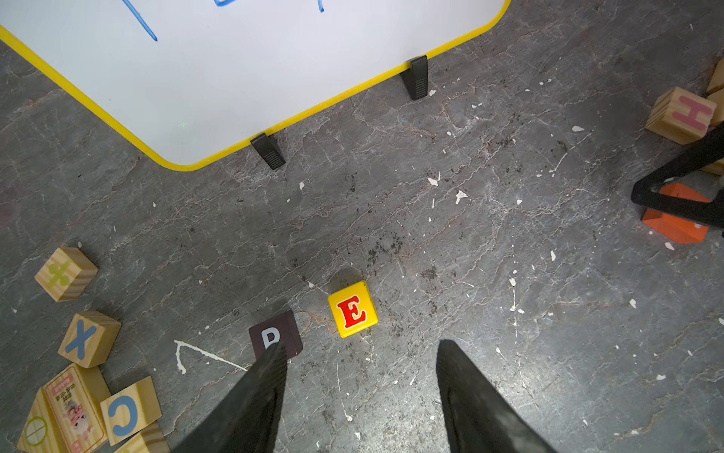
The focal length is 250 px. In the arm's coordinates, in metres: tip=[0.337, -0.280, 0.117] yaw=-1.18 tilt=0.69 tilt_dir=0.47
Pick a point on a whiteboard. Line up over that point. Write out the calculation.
Whiteboard: at (234, 78)
Spot straight below the gripper: (369, 320)
Offset right in the picture: about -0.088 m
Offset up in the picture: about 0.150 m
Picture right, in the arm's axes = (cos(yaw), sin(yaw)) = (cos(-1.18), sin(-1.18)) = (0.381, -0.925)
Picture up, in the arm's axes = (-sin(yaw), cos(yaw)) = (0.925, 0.381)
Move = offset right * picture right + offset up * picture up = -0.088 * (0.381, -0.925) + 0.150 * (0.925, 0.381) = (0.105, 0.139) m
New position = tip + move = (0.337, -0.280) + (0.105, 0.139) = (0.442, -0.141) m
Length of the move = sqrt(0.105^2 + 0.139^2) = 0.174 m
Lined up to begin with (within 0.02 m)? 0.174 >= 0.02, so no
